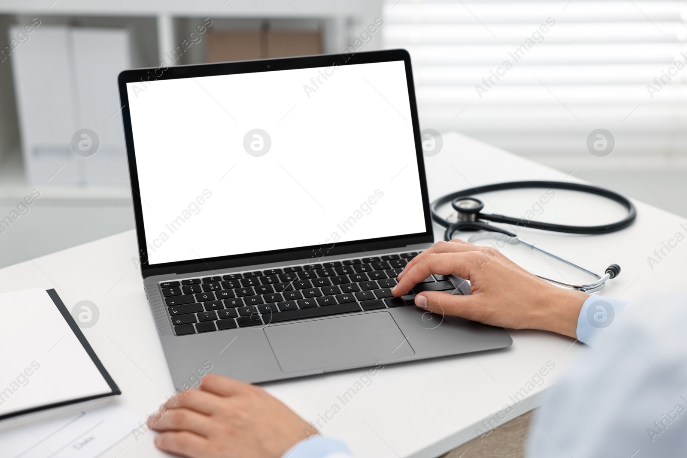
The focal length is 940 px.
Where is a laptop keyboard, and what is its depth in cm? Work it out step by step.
Position in the image: (288, 293)
Opposite edges: (167, 307), (445, 277)
Span in the image = sqrt((445 - 167)**2 + (307 - 277)**2) = 280 px
Real span ~ 25.7 cm
Depth = focal length * real span / span in the image = 940 * 25.7 / 280 = 86.3 cm
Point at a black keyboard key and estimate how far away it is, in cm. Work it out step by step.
Position in the image: (316, 312)
Opposite edges: (272, 318), (359, 307)
Span in the image = sqrt((359 - 272)**2 + (318 - 307)**2) = 88 px
Real span ~ 7.8 cm
Depth = focal length * real span / span in the image = 940 * 7.8 / 88 = 83.3 cm
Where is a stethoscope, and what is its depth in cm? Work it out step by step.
Position in the image: (503, 235)
Opposite edges: (431, 210), (630, 224)
Span in the image = sqrt((630 - 431)**2 + (224 - 210)**2) = 199 px
Real span ~ 21.9 cm
Depth = focal length * real span / span in the image = 940 * 21.9 / 199 = 103.4 cm
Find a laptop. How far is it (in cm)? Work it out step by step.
Position in the image: (284, 217)
Opposite edges: (187, 66), (380, 362)
Span in the image = sqrt((380 - 187)**2 + (362 - 66)**2) = 353 px
Real span ~ 34.3 cm
Depth = focal length * real span / span in the image = 940 * 34.3 / 353 = 91.3 cm
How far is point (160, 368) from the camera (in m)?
0.787
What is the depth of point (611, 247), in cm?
99.0
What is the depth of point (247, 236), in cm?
91.9
